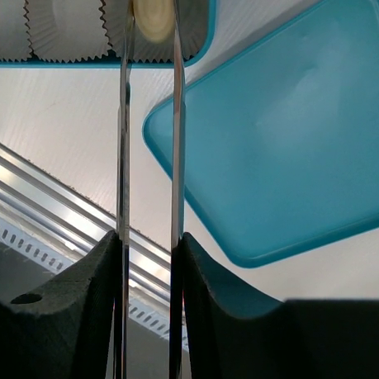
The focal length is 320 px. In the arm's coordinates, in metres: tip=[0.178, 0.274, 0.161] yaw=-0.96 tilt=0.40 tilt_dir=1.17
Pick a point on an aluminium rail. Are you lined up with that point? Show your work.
Aluminium rail: at (15, 174)
Going straight down, the gripper lands at: (190, 131)
Gap right in the picture: about -0.180 m
Gap up in the picture: about -0.061 m
Picture right, in the arm's axes = (cos(yaw), sin(yaw)) = (cos(-0.96), sin(-0.96)) = (0.574, -0.819)
Picture up, in the arm's axes = (-sin(yaw), cos(yaw)) = (0.819, 0.574)
Move = gap right * picture right + gap up * picture up = -0.180 * (0.574, -0.819) + (-0.061) * (0.819, 0.574) = (-0.153, 0.112) m
Target = tip + move = (0.178, 0.274) + (-0.153, 0.112) = (0.025, 0.386) m
Distance to move = sqrt((-0.153)^2 + 0.112^2) = 0.190 m
Lined up (within 0.02 m)? 0.190 >= 0.02, so no
